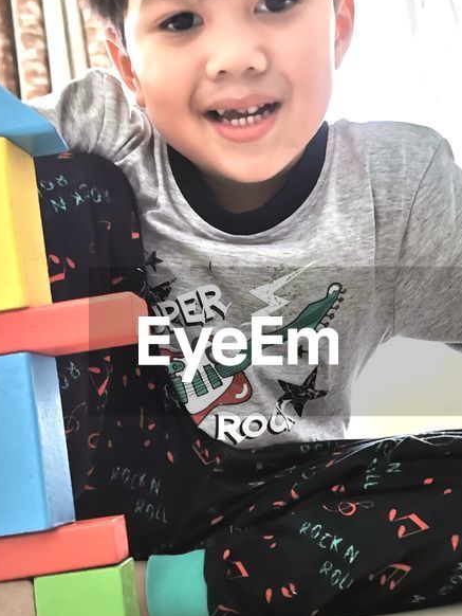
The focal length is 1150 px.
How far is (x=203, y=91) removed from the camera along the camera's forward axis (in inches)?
38.4

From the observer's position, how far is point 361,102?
2.73 m

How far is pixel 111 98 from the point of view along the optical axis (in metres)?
1.16

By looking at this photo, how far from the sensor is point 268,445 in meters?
1.04

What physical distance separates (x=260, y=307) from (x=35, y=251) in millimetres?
510

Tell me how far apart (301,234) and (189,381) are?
0.17m

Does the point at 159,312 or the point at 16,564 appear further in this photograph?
the point at 159,312

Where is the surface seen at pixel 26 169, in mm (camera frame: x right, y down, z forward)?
(-100, -67, 565)

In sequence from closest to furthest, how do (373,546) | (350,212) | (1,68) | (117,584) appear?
(117,584)
(373,546)
(350,212)
(1,68)

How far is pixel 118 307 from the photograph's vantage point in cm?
52

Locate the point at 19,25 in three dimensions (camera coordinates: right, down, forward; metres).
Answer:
(-0.49, -0.65, 2.66)

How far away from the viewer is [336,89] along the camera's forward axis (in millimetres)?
2701

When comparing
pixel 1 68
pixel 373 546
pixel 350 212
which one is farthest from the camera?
pixel 1 68

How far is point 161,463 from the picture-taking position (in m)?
0.99

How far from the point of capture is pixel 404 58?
8.91 ft

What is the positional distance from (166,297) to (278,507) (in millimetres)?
222

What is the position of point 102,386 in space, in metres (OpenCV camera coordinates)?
(-0.11, 0.06, 0.94)

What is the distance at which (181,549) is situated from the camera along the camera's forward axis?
98 cm

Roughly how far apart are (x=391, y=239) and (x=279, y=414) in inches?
7.5

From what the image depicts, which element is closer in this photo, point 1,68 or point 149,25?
point 149,25

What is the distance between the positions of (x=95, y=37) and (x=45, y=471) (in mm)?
2219

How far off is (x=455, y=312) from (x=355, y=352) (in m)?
0.10
